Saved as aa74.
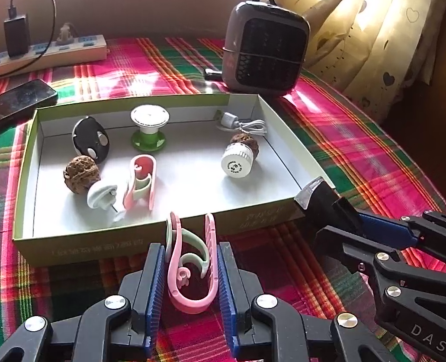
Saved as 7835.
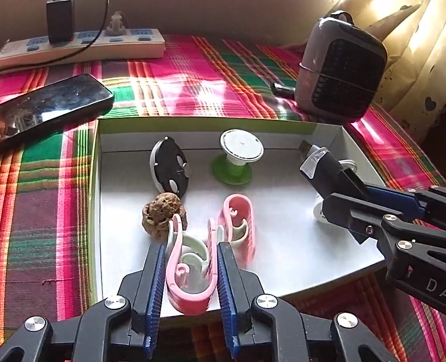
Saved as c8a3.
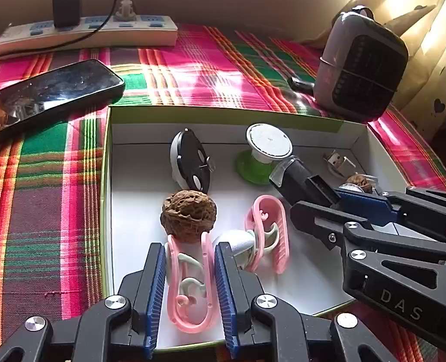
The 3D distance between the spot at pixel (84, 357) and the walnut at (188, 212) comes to 3.6 inches.
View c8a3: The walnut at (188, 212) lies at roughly 5.3 inches from the camera.
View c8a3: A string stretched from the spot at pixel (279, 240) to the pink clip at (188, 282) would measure 2.5 inches.
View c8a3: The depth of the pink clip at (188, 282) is 4.7 inches.
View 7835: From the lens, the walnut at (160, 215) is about 5.9 inches away.
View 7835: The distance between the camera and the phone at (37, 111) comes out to 8.1 inches.
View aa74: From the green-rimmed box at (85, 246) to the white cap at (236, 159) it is 5.6 inches.
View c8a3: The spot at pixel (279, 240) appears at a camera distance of 6.1 inches.
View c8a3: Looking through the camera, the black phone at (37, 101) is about 7.1 inches away.
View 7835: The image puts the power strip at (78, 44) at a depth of 11.6 inches.
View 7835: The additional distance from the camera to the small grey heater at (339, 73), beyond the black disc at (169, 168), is 4.3 inches.
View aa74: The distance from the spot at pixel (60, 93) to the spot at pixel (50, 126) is 3.8 inches.
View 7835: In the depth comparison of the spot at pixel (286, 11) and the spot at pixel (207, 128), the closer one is the spot at pixel (207, 128).
